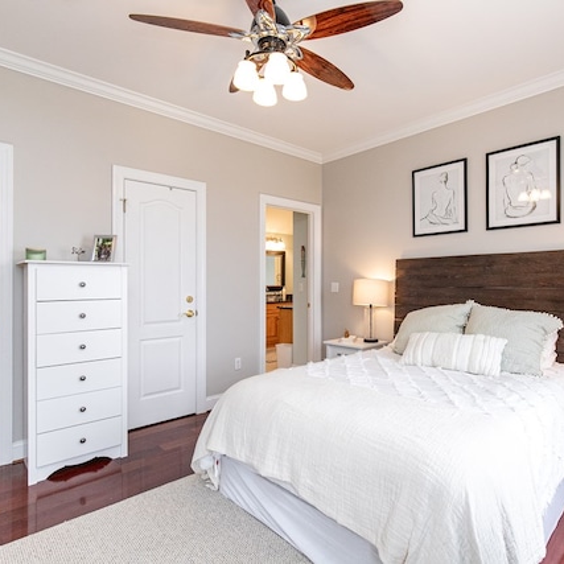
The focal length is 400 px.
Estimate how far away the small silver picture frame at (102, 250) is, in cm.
288.5
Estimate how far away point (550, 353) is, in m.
2.590
